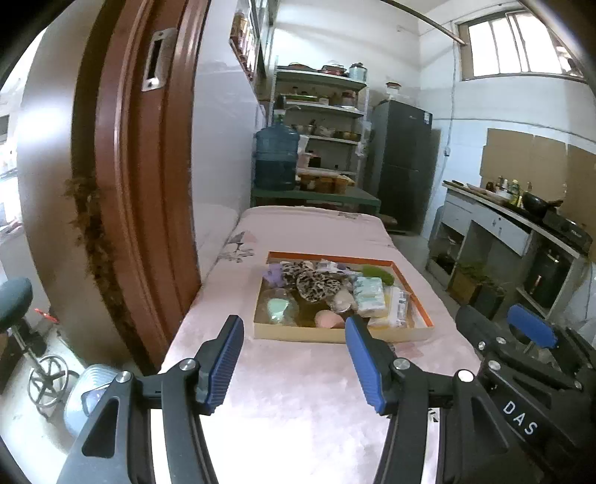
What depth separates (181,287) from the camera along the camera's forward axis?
0.354 metres

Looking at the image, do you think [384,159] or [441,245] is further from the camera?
[384,159]

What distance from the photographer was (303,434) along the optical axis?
19.7cm

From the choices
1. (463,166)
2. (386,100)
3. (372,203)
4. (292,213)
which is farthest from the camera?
(386,100)

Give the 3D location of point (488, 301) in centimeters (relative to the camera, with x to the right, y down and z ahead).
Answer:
(117.0, 24.9, 100.4)

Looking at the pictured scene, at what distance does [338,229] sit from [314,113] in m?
2.052

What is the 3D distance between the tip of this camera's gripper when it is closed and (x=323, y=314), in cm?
21.5

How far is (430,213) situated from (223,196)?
2.495 m

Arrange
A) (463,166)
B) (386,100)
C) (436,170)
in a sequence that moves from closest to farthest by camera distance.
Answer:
1. (463,166)
2. (386,100)
3. (436,170)

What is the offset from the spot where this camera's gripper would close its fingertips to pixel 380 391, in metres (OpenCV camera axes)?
(0.030, 0.011, -0.064)

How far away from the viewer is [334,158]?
240.4cm

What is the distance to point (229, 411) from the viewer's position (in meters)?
0.212

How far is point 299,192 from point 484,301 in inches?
52.98

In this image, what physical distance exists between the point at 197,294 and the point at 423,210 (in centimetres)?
268.1

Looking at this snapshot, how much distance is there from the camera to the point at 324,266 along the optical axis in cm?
43.4

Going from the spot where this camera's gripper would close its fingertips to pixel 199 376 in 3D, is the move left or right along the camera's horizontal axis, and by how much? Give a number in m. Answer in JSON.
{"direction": "left", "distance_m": 0.035}

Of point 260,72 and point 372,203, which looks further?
point 260,72

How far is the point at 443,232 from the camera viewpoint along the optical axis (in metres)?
1.512

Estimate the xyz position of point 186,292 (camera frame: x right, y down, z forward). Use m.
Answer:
(-0.193, 0.057, 0.369)

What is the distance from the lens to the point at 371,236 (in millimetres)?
742

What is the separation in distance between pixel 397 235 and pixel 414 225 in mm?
310

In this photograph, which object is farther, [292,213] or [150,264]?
[292,213]

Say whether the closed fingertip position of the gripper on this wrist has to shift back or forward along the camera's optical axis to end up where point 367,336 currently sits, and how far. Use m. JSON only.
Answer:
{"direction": "back", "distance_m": 0.034}

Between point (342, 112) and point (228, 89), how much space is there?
2.046 m

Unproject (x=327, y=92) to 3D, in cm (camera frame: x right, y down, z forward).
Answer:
(37.2, -194.7, 210.5)

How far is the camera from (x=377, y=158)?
214.6cm

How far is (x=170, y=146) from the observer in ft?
0.823
